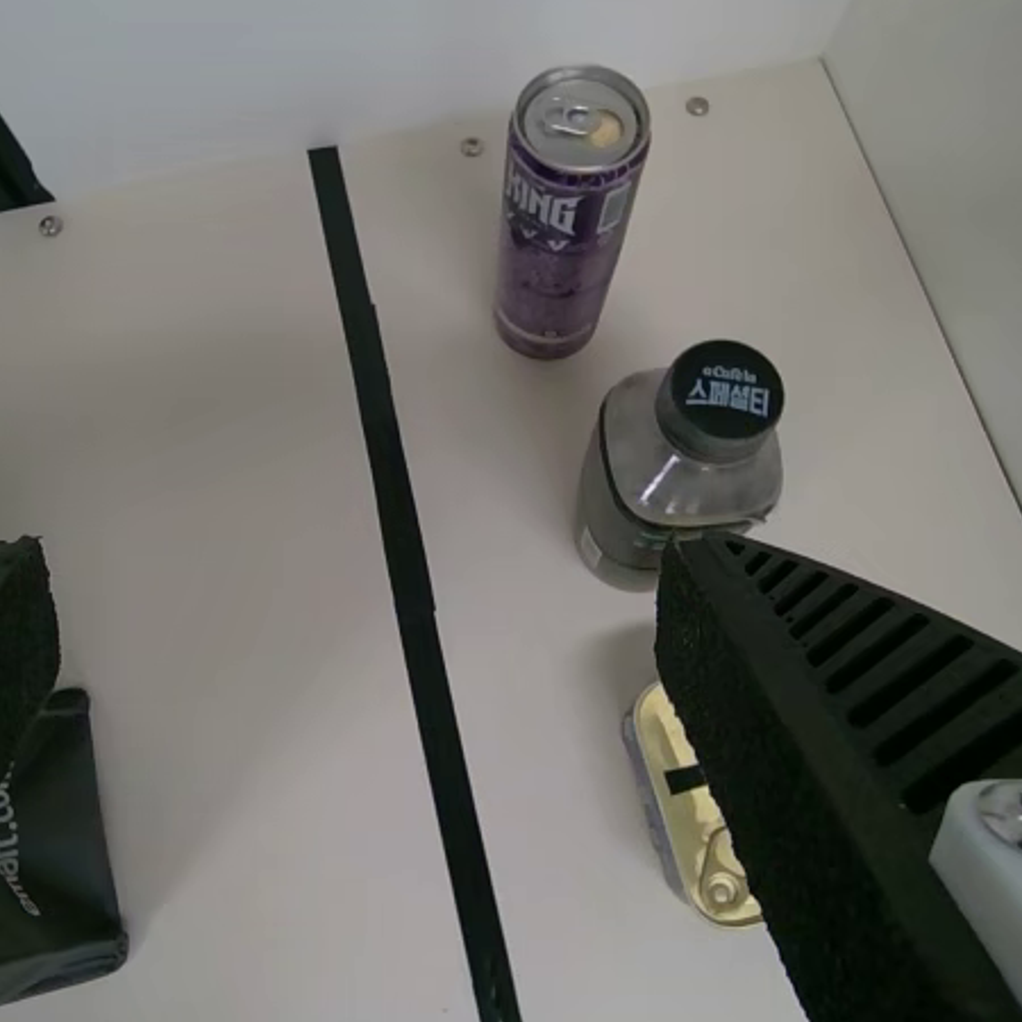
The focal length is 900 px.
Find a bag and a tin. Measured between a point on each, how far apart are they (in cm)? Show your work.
Bag: pixel (21, 923), depth ≈ 35.5 cm
Tin: pixel (582, 119), depth ≈ 35.3 cm
Gap across the image ≈ 39.2 cm
Depth gap = 35.5 - 35.3 = 0.2 cm
Distance = sqrt(gap across the image^2 + depth gap^2) = sqrt(39.2^2 + 0.2^2) = 39.2 cm
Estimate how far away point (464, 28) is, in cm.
47.8
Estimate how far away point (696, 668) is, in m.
0.099
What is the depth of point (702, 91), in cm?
54.3
